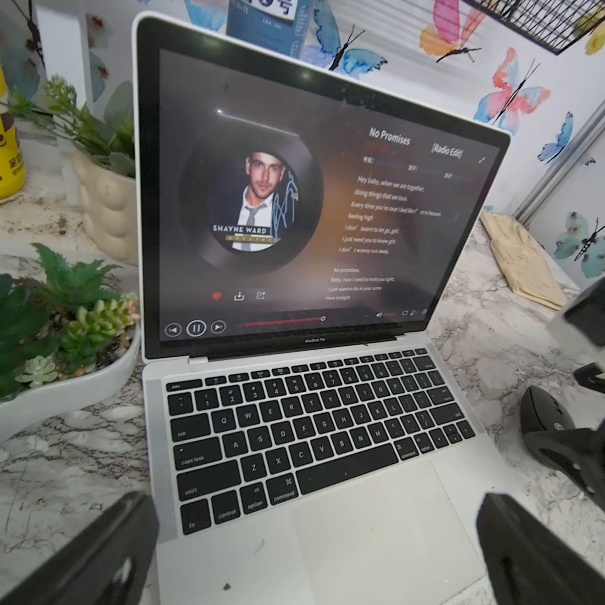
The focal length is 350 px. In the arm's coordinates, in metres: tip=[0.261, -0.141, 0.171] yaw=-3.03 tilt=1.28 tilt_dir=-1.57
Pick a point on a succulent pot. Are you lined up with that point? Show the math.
Succulent pot: pixel (107, 190)
Spot straight below the gripper: (220, 601)
Gap right in the picture ≈ -0.142 m
Gap up in the picture ≈ 0.215 m
Picture right, in the arm's axes = (cos(yaw), sin(yaw)) = (cos(-3.03), sin(-3.03)) = (-0.994, -0.111)
Picture up, in the arm's axes = (-sin(yaw), cos(yaw)) = (0.111, -0.994)
Move = gap right × picture right + gap up × picture up = -0.142 × (-0.994, -0.111) + 0.215 × (0.111, -0.994) = (0.165, -0.198) m
New position = tip + move = (0.261, -0.141) + (0.165, -0.198) = (0.426, -0.339) m
Length of the move = √(0.165² + (-0.198)²) = 0.258 m
Lined up (within 0.02 m)? 0.258 ≥ 0.02, so no
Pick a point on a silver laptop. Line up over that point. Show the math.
Silver laptop: pixel (313, 186)
Spot straight below the gripper: (220, 601)
Gap right in the picture ≈ 0.003 m
Gap up in the picture ≈ 0.214 m
Picture right, in the arm's axes = (cos(yaw), sin(yaw)) = (cos(-3.03), sin(-3.03)) = (-0.994, -0.111)
Picture up, in the arm's axes = (-sin(yaw), cos(yaw)) = (0.111, -0.994)
Move = gap right × picture right + gap up × picture up = 0.003 × (-0.994, -0.111) + 0.214 × (0.111, -0.994) = (0.021, -0.213) m
New position = tip + move = (0.261, -0.141) + (0.021, -0.213) = (0.282, -0.354) m
Length of the move = √(0.021² + (-0.213)²) = 0.214 m
Already lined up (within 0.02 m)? 0.214 ≥ 0.02, so no
